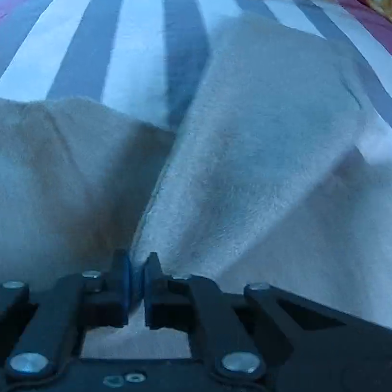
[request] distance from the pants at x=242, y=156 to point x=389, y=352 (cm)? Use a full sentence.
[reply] The distance separating the pants at x=242, y=156 and point x=389, y=352 is roughly 17.3 cm.
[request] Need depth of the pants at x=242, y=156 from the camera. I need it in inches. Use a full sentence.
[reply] The distance between the lens and the pants at x=242, y=156 is 8.8 in.
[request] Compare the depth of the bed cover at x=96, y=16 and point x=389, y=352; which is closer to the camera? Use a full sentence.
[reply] Between point x=389, y=352 and the bed cover at x=96, y=16, the nearer to the camera turns out to be point x=389, y=352.
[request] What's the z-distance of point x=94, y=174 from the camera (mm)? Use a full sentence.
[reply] From where the picture was taken, point x=94, y=174 is about 222 mm away.
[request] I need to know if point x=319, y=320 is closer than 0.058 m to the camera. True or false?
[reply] false
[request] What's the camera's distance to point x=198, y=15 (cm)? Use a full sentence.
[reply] The camera sees point x=198, y=15 at a depth of 46.5 cm.
